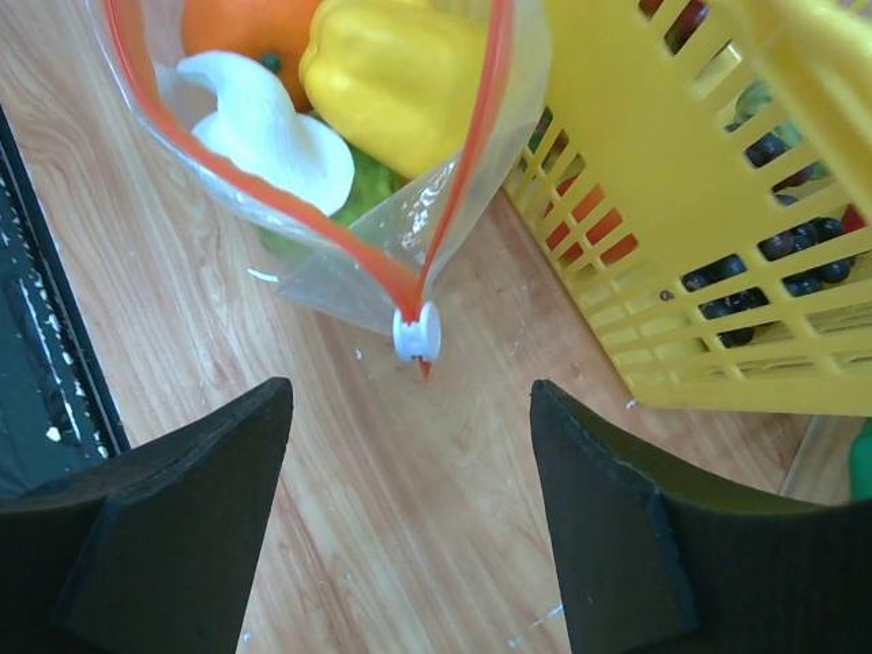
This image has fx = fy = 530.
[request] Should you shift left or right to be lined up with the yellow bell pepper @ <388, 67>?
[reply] Looks like left.
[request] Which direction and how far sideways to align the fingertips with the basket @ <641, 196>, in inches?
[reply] For the basket @ <641, 196>: 3.9 inches right.
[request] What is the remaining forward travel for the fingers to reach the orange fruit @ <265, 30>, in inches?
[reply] Around 6.3 inches to go.
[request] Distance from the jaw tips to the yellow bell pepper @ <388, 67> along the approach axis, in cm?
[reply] Something like 13.1 centimeters.
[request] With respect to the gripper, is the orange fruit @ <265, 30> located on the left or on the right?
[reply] Left!
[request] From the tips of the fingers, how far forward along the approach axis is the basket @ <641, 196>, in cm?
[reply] 11.1 centimeters along the approach axis.
